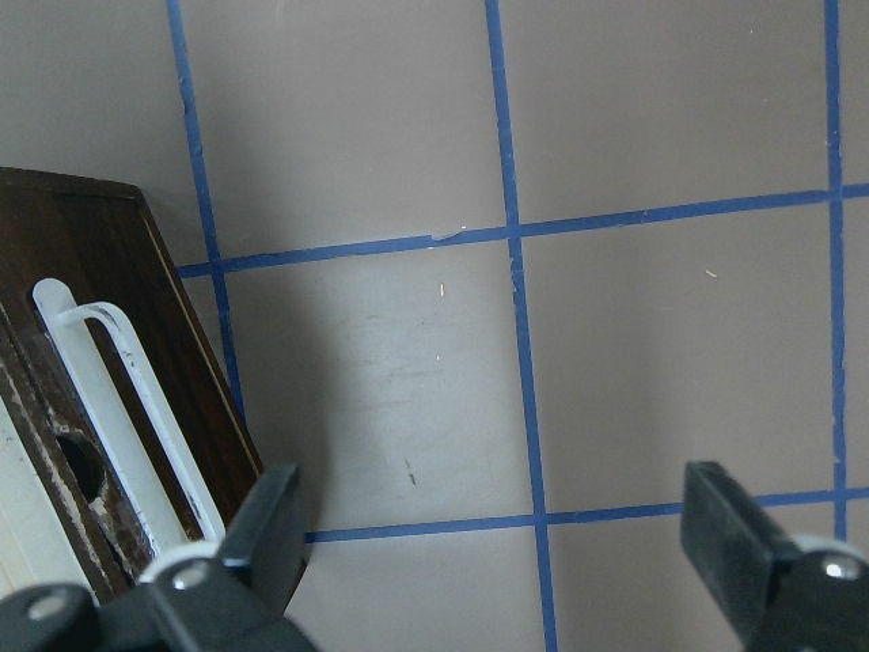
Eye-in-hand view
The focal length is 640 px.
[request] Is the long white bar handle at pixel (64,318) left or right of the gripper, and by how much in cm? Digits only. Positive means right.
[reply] -22.2
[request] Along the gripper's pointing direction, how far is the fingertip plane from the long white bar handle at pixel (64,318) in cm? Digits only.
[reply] 18.3
